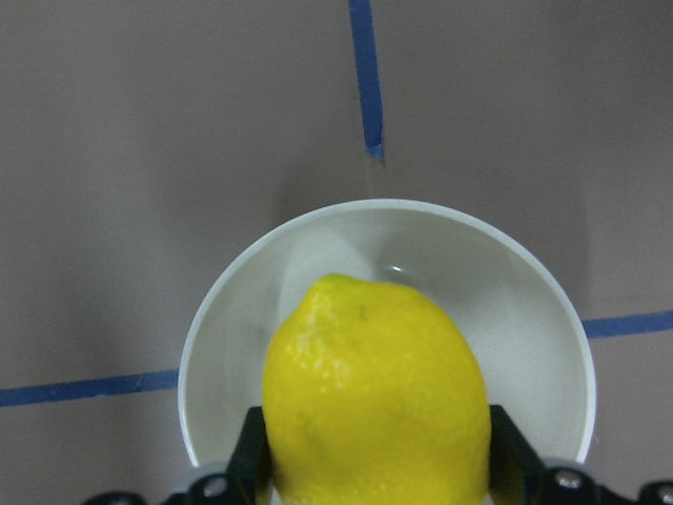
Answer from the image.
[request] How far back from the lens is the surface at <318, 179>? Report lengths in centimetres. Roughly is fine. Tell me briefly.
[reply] Looks like 24 cm.
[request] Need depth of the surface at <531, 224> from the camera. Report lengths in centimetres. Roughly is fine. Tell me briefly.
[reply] The camera is 24 cm from the surface at <531, 224>.
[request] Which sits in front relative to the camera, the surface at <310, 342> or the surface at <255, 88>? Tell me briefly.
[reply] Should be the surface at <310, 342>.
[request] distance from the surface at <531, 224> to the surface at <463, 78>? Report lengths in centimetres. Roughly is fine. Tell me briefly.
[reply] I get 8 cm.
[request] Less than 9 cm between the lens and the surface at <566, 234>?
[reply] No
